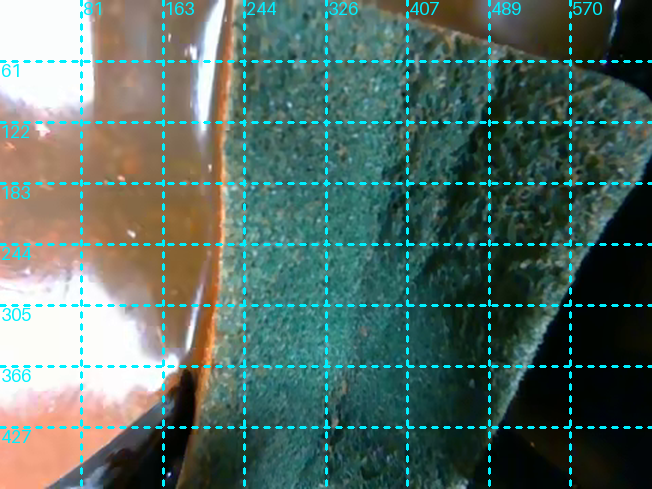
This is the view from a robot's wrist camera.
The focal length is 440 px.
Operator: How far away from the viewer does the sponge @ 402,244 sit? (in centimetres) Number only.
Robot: 6.7
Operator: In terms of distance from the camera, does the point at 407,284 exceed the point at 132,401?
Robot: no
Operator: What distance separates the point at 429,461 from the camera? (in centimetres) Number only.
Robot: 7.2
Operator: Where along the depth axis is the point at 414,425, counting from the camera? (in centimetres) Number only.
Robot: 7.2
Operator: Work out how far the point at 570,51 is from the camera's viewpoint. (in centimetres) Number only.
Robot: 8.2
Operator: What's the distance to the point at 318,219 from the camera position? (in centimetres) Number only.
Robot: 6.4
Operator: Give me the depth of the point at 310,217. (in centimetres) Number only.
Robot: 6.4
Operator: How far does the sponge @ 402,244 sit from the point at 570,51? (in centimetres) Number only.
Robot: 5.2
